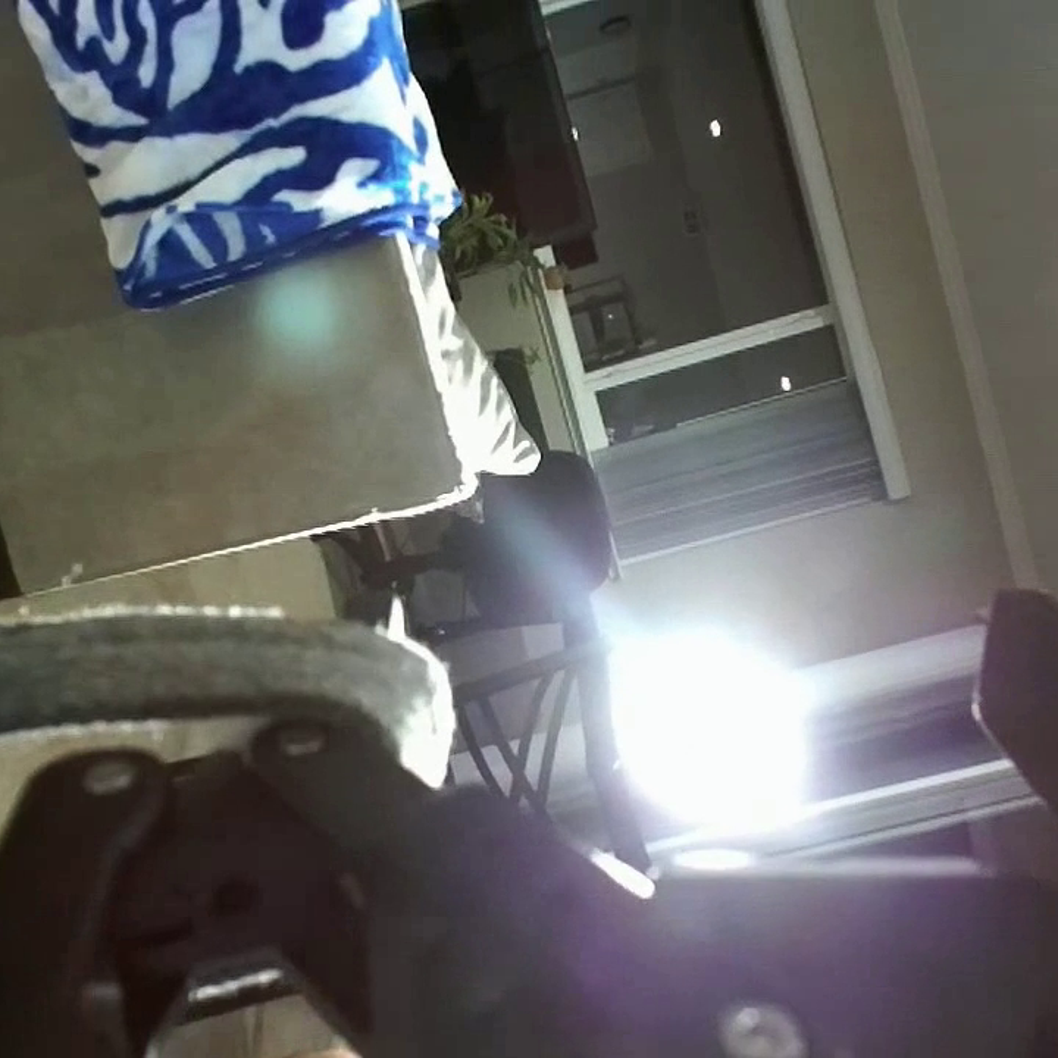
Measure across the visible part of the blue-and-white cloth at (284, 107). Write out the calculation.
Physical size ≈ 41.0 cm
Edges: (80, 155), (414, 78)
Size in pixels = √((414 − 80)² + (155 − 78)²) = 343 px
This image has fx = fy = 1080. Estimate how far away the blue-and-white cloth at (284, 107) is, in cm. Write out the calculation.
Distance = focal length × physical size ÷ size in pixels = 1080 × 41.0 ÷ 343 = 129.1 cm
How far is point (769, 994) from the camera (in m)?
0.073
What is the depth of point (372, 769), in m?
0.110
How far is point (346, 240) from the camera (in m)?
1.260
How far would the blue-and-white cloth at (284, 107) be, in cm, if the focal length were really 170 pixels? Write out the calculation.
Distance = focal length × physical size ÷ size in pixels = 170 × 41.0 ÷ 343 = 20.3 cm
